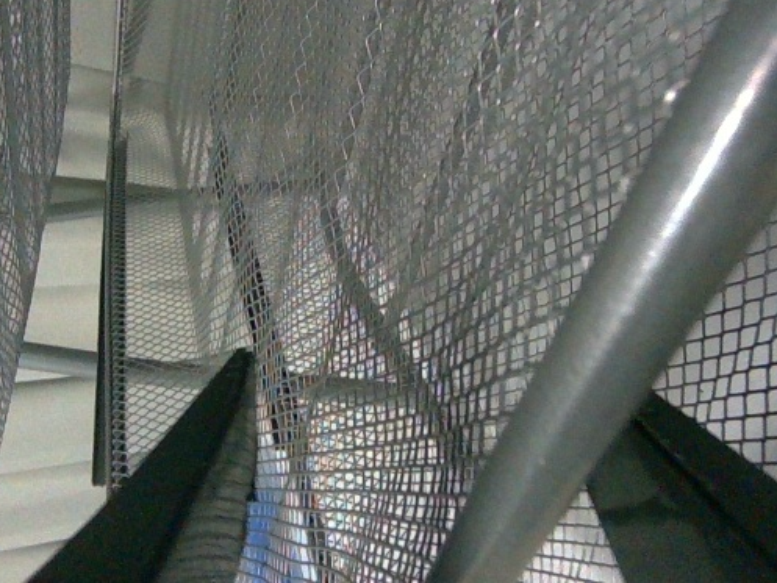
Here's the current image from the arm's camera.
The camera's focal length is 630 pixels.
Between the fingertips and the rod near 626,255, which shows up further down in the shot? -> In the shot, the fingertips appear further down.
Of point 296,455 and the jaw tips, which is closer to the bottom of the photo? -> Point 296,455 is nearer the bottom of the photo than the jaw tips.
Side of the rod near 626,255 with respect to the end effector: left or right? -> The answer is right.
